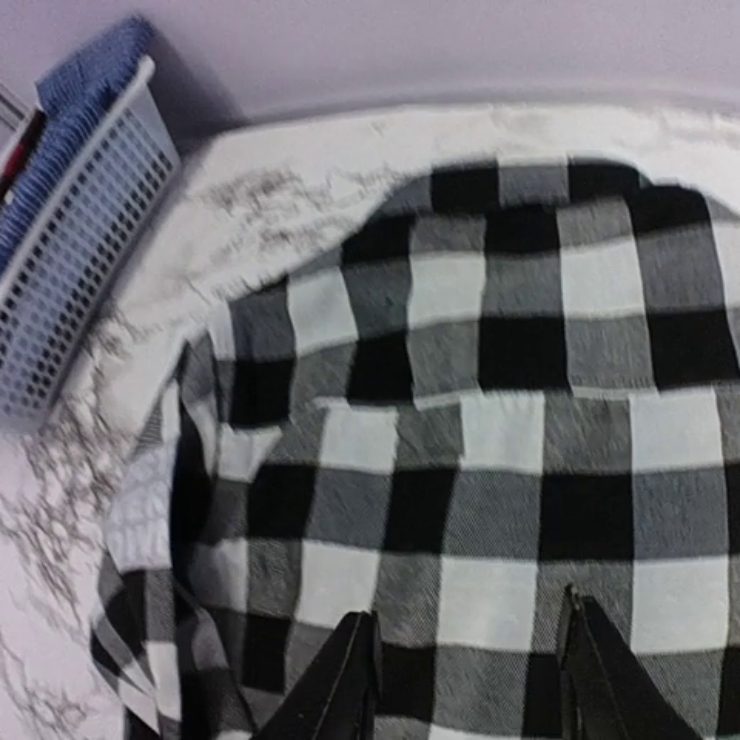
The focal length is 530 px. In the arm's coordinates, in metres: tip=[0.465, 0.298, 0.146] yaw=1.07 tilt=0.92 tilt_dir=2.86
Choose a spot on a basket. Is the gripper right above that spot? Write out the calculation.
Basket: pixel (53, 285)
Where the gripper would land: (537, 611)
Error right in the image ≈ -0.328 m
Error up in the image ≈ 0.199 m
Image right, in the arm's axes = (cos(yaw), sin(yaw)) = (cos(1.07), sin(1.07)) = (0.480, 0.877)
Image up, in the arm's axes = (-sin(yaw), cos(yaw)) = (-0.877, 0.480)
Move = error right × image right + error up × image up = -0.328 × (0.480, 0.877) + 0.199 × (-0.877, 0.480) = (-0.332, -0.192) m
Target = tip + move = (0.465, 0.298) + (-0.332, -0.192) = (0.133, 0.106) m
Length of the move = √((-0.332)² + (-0.192)²) = 0.384 m
Lined up (within 0.02 m)? 0.384 ≥ 0.02, so no
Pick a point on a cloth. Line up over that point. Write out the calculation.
Cloth: pixel (557, 376)
Where the gripper would land: (537, 611)
Error right in the image ≈ 0.016 m
Error up in the image ≈ 0.100 m
Image right, in the arm's axes = (cos(yaw), sin(yaw)) = (cos(1.07), sin(1.07)) = (0.480, 0.877)
Image up, in the arm's axes = (-sin(yaw), cos(yaw)) = (-0.877, 0.480)
Move = error right × image right + error up × image up = 0.016 × (0.480, 0.877) + 0.100 × (-0.877, 0.480) = (-0.080, 0.062) m
Target = tip + move = (0.465, 0.298) + (-0.080, 0.062) = (0.385, 0.360) m
Length of the move = √((-0.080)² + 0.062²) = 0.101 m
Lined up before the move (within 0.02 m)? 0.101 ≥ 0.02, so no
